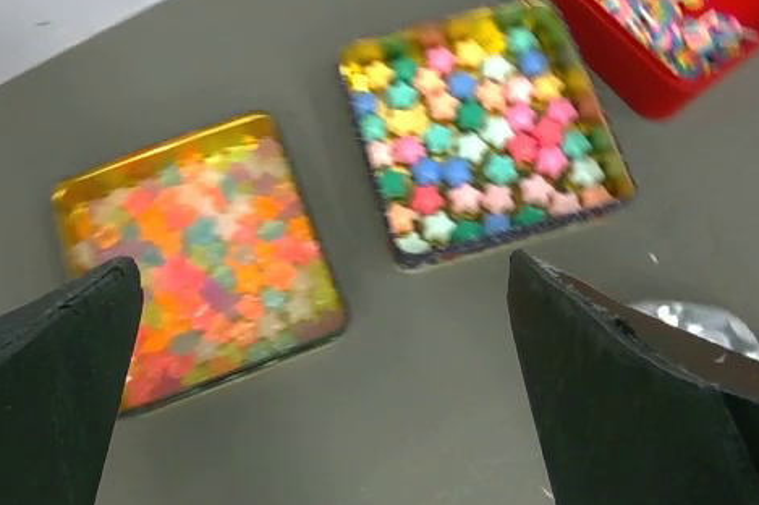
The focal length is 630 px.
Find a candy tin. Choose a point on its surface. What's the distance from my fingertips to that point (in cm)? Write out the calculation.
Where the fingertips would meet: at (321, 270), depth ~ 14.9 cm
Candy tin: at (203, 207), depth ~ 47.9 cm
Ahead = object depth - fingertip depth = 47.9 - 14.9 = 33.0 cm
Right of the fingertips ~ -8.7 cm
Down from the fingertips ~ -0.5 cm
Straight-line distance = sqrt(ahead**2 + right**2 + down**2) = sqrt(33.0**2 + (-8.7)**2 + (-0.5)**2) = 34.1 cm
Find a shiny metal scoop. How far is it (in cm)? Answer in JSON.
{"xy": [714, 324], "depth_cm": 40.8}
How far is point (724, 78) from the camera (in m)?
0.498
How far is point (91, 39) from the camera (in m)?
0.554
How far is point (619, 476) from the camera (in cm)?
9.2
